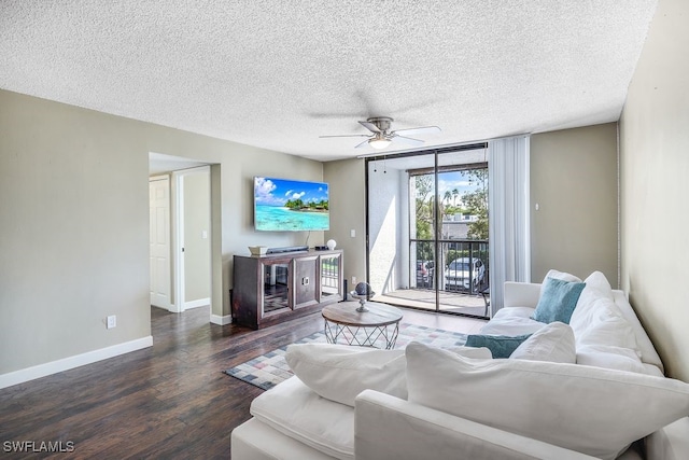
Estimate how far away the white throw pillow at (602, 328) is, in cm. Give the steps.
Endpoints: (572, 328), (632, 328)
Physical span ≈ 26.9 cm
Apparent span = 632 − 572 = 60 px
Focal length ≈ 340 px
Depth = focal length × physical span / apparent span = 340 × 26.9 / 60 = 152.4 cm
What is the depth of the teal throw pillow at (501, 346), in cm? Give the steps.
Endpoints: (466, 337), (529, 337)
Physical span ≈ 26.0 cm
Apparent span = 529 − 466 = 63 px
Depth = focal length × physical span / apparent span = 340 × 26.0 / 63 = 140.3 cm
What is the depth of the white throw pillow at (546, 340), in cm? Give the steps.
Endpoints: (509, 356), (575, 362)
Physical span ≈ 24.0 cm
Apparent span = √((575 − 509)² + (362 − 356)²) = 66 px
Depth = focal length × physical span / apparent span = 340 × 24.0 / 66 = 123.6 cm
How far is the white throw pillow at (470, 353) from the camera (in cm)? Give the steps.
Endpoints: (444, 349), (491, 352)
Physical span ≈ 16.5 cm
Apparent span = √((491 − 444)² + (352 − 349)²) = 47 px
Depth = focal length × physical span / apparent span = 340 × 16.5 / 47 = 119.4 cm
